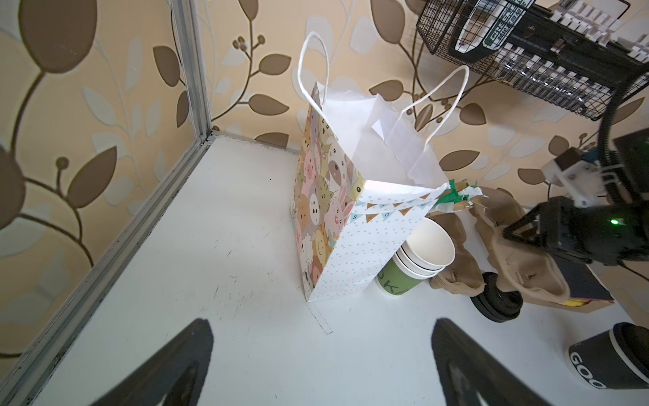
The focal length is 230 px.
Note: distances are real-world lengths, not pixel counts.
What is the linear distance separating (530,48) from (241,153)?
623mm

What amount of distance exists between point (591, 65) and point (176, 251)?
0.766 metres

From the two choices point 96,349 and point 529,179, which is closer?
point 96,349

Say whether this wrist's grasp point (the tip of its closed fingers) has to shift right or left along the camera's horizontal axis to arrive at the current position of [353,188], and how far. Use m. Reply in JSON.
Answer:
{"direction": "right", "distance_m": 0.030}

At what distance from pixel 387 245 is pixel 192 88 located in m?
0.599

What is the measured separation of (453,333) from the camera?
0.268ft

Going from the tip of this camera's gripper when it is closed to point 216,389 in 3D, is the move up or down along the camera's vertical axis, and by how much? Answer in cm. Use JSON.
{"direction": "down", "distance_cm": 17.9}

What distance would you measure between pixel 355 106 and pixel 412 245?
0.233m

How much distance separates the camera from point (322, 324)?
0.381m

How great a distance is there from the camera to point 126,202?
0.448 meters

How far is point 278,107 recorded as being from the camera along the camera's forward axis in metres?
0.625

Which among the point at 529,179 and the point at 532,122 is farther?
the point at 529,179

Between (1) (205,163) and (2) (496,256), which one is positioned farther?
(1) (205,163)

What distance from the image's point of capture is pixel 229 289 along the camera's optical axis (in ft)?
1.255

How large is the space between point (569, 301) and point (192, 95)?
0.991m

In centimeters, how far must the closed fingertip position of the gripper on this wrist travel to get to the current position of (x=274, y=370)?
29.9

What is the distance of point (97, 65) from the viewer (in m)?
0.334

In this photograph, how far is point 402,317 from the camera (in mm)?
420

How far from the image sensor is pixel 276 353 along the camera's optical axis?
340mm

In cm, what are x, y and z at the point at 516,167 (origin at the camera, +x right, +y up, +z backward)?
(60.1, 10.4, -70.7)

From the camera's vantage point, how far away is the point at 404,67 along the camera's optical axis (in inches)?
21.21

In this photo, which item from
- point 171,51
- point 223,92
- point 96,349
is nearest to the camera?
point 96,349

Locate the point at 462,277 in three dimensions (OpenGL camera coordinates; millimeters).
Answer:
(281, -140, -458)

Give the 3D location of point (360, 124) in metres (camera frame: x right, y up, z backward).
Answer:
(0.066, 0.134, -0.412)

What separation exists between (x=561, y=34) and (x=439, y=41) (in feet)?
0.575

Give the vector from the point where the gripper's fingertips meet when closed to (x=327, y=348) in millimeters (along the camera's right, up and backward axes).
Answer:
(6, -165, -265)

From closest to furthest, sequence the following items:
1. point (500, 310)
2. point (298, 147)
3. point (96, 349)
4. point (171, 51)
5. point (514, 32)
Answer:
point (96, 349) < point (514, 32) < point (500, 310) < point (171, 51) < point (298, 147)
